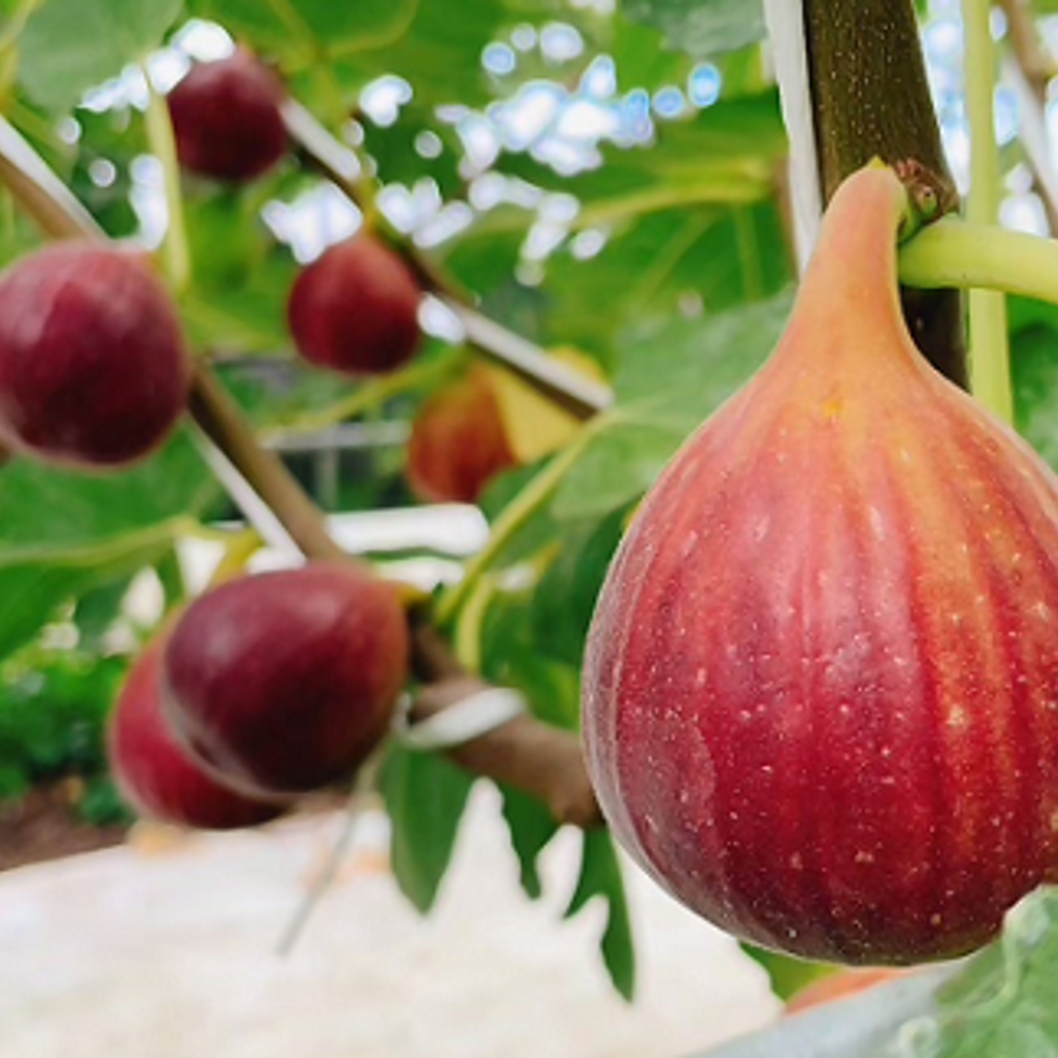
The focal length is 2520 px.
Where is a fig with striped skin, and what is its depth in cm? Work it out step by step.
Position in the image: (859, 646)
Edge pixels: (840, 188), (879, 961)
Size in the image = √((879 - 840)² + (961 - 188)²) = 774 px
Actual size ≈ 7.3 cm
Depth = focal length · actual size / size in the image = 2520 · 7.3 / 774 = 23.8 cm
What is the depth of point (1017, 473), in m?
0.245
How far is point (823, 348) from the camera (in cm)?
24.7
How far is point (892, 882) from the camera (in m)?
0.236
